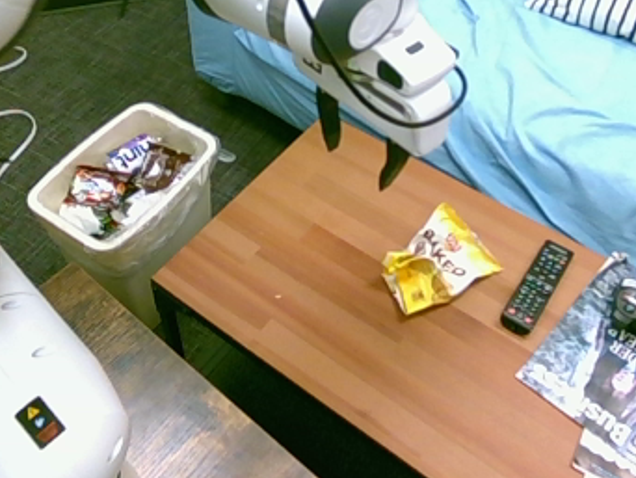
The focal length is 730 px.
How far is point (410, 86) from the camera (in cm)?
66.4
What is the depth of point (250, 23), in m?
0.625
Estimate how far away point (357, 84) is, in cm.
75.3
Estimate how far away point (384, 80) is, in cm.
68.7
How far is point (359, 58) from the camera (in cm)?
69.2
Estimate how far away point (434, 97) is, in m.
0.687
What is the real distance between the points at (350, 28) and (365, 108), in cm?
19.1
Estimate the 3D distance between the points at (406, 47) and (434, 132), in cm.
9.0
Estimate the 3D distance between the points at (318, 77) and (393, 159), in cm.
12.3
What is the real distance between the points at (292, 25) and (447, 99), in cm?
19.5
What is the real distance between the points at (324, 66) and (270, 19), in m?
0.197
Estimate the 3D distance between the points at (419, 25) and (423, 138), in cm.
10.9
